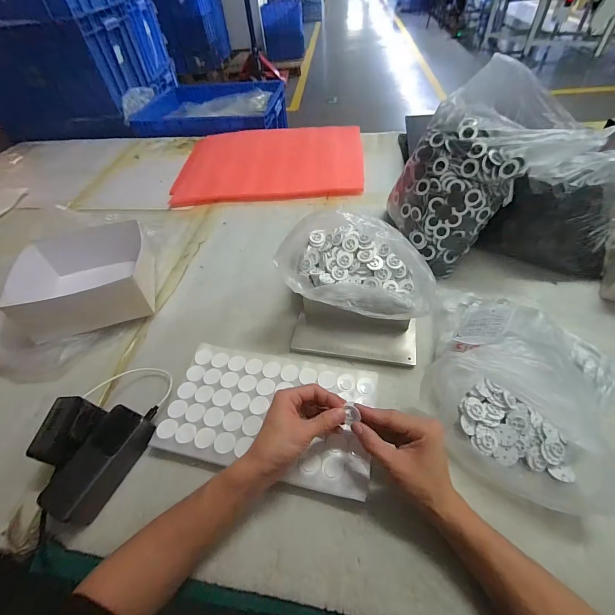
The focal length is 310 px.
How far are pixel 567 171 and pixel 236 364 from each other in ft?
2.011

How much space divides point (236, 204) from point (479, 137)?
22.05 inches

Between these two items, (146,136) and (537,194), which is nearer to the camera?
(537,194)

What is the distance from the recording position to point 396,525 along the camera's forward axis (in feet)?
1.169

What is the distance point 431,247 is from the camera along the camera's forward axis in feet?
1.901

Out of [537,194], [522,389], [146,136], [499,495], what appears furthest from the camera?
[146,136]

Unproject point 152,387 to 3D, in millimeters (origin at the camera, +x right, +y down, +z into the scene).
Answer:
(-242, 125, 486)

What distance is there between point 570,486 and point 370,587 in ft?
0.840

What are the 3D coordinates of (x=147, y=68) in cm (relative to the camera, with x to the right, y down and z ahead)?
(-69.6, -103.7, 135.6)

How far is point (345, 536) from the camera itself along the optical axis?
1.164 feet

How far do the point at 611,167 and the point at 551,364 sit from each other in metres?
0.388

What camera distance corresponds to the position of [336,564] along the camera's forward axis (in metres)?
0.341

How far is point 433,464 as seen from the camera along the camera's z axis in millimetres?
326

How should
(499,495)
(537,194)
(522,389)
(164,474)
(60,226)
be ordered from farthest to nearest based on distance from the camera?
(60,226), (537,194), (164,474), (499,495), (522,389)

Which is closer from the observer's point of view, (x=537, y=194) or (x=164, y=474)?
(x=164, y=474)

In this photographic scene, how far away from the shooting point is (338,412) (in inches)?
14.43

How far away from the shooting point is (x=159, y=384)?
1.617 feet

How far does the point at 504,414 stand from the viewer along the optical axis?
0.409 meters

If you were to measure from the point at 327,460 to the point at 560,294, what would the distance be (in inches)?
19.64

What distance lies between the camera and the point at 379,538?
35.1 cm

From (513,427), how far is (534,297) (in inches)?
10.60

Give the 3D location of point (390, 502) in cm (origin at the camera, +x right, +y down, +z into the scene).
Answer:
(9.7, 23.0, 36.8)

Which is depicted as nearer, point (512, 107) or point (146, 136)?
point (512, 107)
